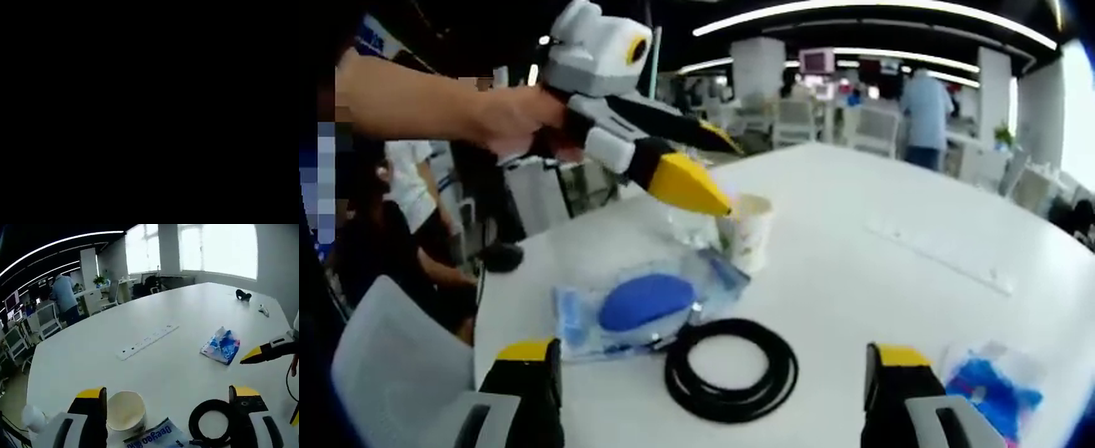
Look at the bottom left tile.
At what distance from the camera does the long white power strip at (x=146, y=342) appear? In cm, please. about 45.8 cm
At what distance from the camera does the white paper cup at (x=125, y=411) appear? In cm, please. about 18.3 cm
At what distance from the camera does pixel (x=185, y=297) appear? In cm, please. about 93.9 cm
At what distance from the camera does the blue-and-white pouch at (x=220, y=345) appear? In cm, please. about 31.8 cm
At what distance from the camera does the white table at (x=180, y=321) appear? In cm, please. about 56.4 cm
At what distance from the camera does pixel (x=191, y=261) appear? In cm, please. about 227.5 cm
